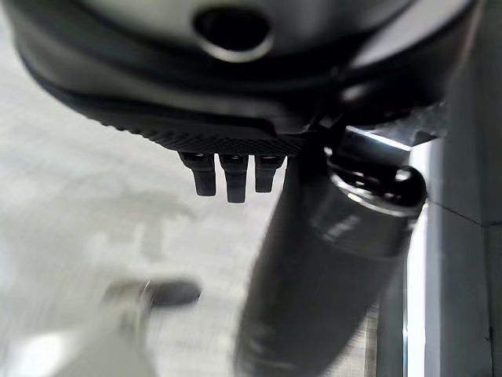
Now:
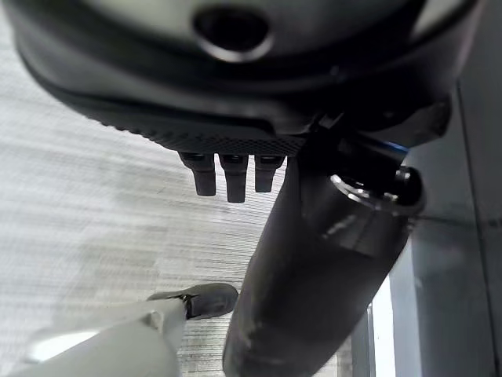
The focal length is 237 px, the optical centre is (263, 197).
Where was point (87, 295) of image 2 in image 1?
[188, 215]
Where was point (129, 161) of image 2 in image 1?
hidden
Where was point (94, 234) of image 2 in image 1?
hidden
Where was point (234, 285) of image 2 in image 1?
hidden
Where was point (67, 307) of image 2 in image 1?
[173, 220]
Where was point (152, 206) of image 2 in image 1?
hidden
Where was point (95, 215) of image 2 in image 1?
hidden
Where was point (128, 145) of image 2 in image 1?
hidden
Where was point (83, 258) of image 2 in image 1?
[189, 186]
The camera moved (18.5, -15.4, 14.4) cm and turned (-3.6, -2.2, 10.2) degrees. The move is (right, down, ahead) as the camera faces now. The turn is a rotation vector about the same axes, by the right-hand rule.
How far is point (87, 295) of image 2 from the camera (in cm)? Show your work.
In image 1: (188, 215)
Lens distortion: small
Without the rotation = (188, 215) rotated by (3.6, 2.2, -10.2) degrees = (201, 212)
Parallax in x = 201 - 87 = 114 px
Pixels from centre = 201 - 263 = -62 px
Depth = (focal length · move right - pixels from centre · move ahead) / parallax = (237 · 18.5 - (-62) · 14.4) / 114 = (4384.5 - (-892.8)) / 114 = 5277.3 / 114 = 46.3 cm
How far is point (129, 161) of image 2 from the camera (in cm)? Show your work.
In image 1: hidden, so can't triangulate
Depth ≈ 53.4 cm
